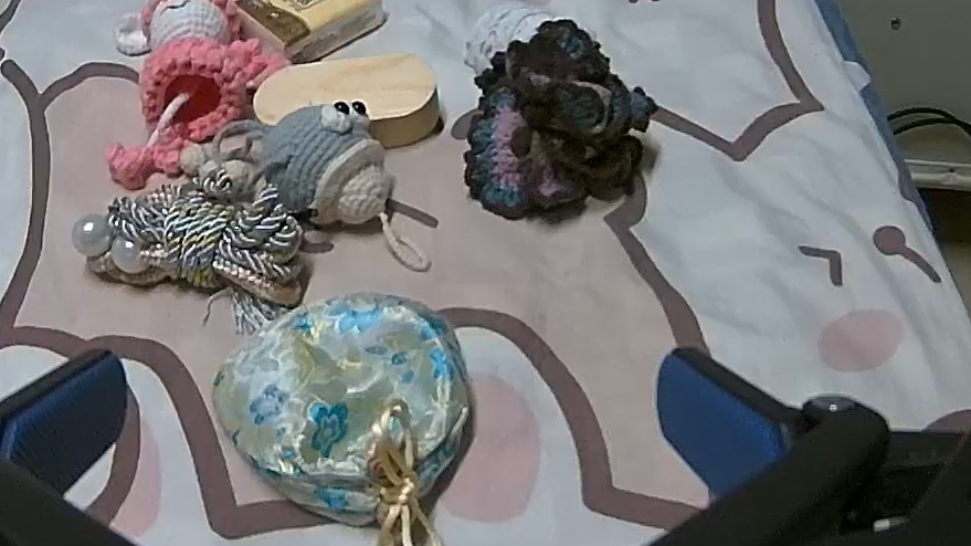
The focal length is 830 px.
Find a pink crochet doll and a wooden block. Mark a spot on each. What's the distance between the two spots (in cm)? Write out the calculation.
Pink crochet doll: pixel (200, 75), depth ≈ 38.2 cm
Wooden block: pixel (390, 85), depth ≈ 39.1 cm
Gap across the image ≈ 9.0 cm
Depth gap = 39.1 - 38.2 = 0.9 cm
Distance = √(gap across the image² + depth gap²) = √(9.0² + 0.9²) = 9.0 cm
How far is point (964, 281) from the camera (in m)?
0.605
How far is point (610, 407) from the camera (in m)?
0.284
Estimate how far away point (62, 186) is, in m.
0.373
